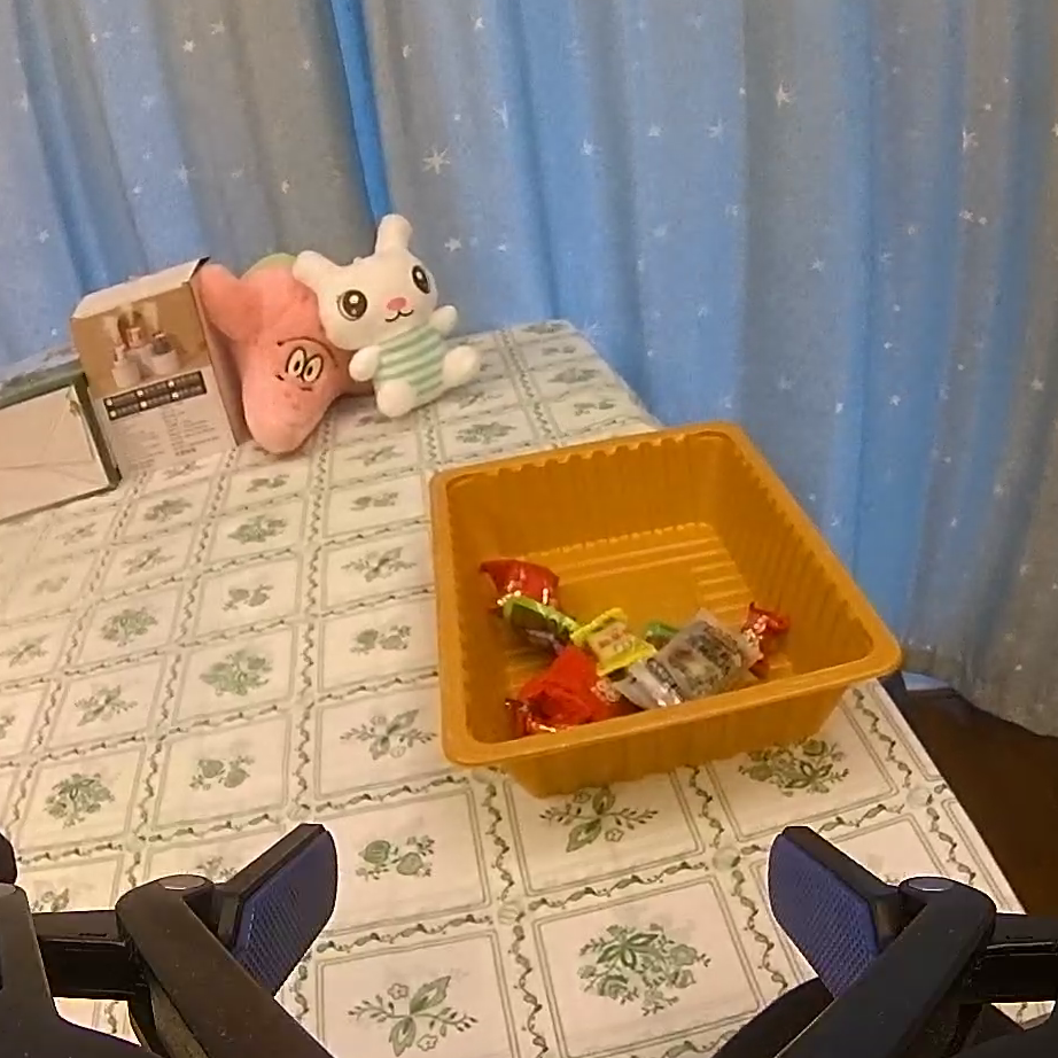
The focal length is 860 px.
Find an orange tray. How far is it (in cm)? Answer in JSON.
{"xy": [679, 521], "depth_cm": 59.7}
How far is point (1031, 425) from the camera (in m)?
1.066
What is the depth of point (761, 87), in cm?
81.8
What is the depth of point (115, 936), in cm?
8.4
